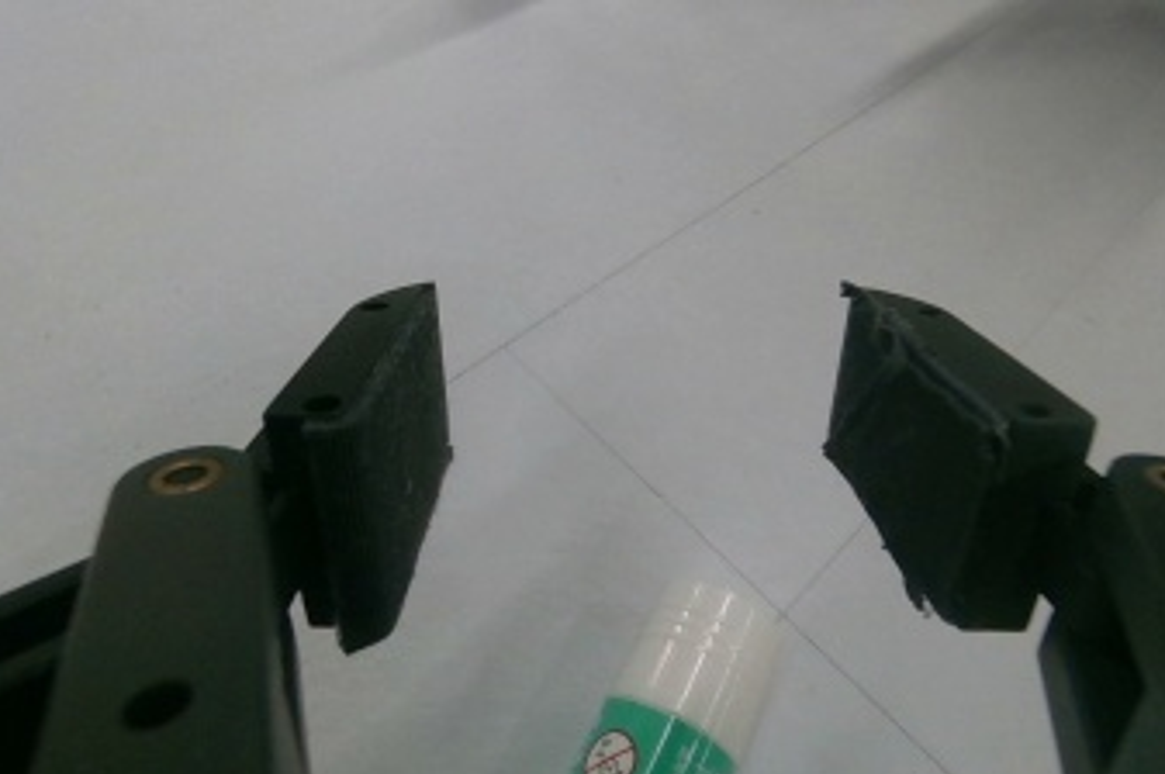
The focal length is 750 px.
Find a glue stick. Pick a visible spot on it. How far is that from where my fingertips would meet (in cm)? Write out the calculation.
Where the fingertips would meet: pixel (624, 382), depth ≈ 10.8 cm
Glue stick: pixel (658, 758), depth ≈ 12.0 cm
Forward = object depth - fingertip depth = 12.0 - 10.8 = 1.2 cm
Right of the fingertips ≈ 0.6 cm
Down from the fingertips ≈ 6.0 cm
Distance = √(forward² + right² + down²) = √(1.2² + 0.6² + 6.0²) = 6.1 cm
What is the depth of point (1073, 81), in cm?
29.7
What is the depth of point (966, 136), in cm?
26.6
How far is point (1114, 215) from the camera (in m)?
0.254
